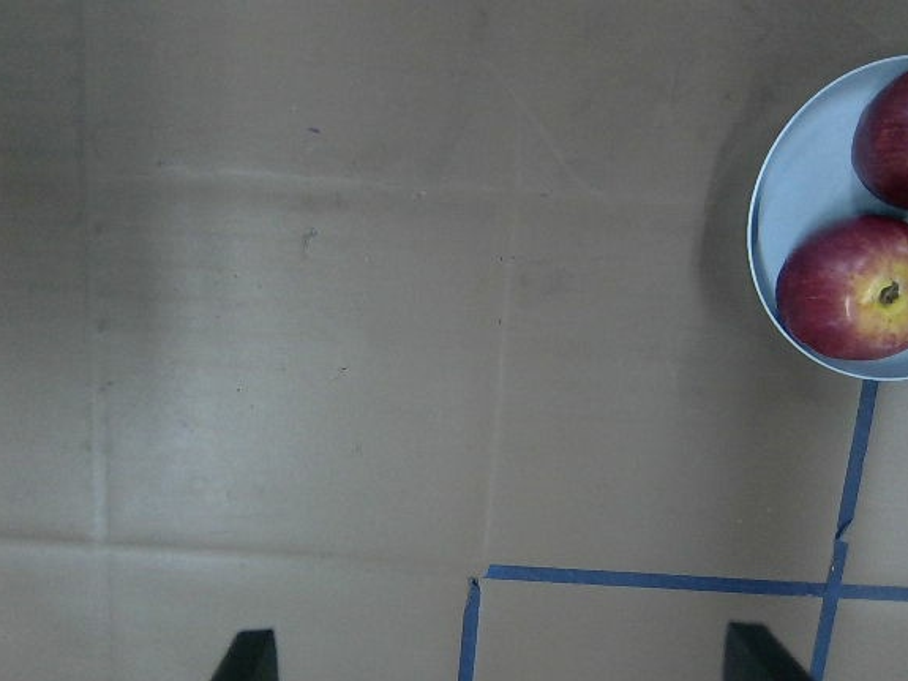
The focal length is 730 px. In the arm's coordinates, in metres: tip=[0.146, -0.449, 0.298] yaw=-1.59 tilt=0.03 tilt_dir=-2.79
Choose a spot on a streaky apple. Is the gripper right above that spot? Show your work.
Streaky apple: pixel (861, 285)
Going straight down, the gripper lands at: (461, 412)
Error right in the picture ≈ 0.206 m
Error up in the picture ≈ 0.074 m
Picture right, in the arm's axes = (cos(yaw), sin(yaw)) = (cos(-1.59), sin(-1.59)) = (-0.019, -1.000)
Picture up, in the arm's axes = (-sin(yaw), cos(yaw)) = (1.000, -0.019)
Move = error right * picture right + error up * picture up = 0.206 * (-0.019, -1.000) + 0.074 * (1.000, -0.019) = (0.070, -0.207) m
Target = tip + move = (0.146, -0.449) + (0.070, -0.207) = (0.216, -0.656) m
Distance to move = sqrt(0.070^2 + (-0.207)^2) = 0.219 m
Lined up (within 0.02 m)? 0.219 >= 0.02, so no
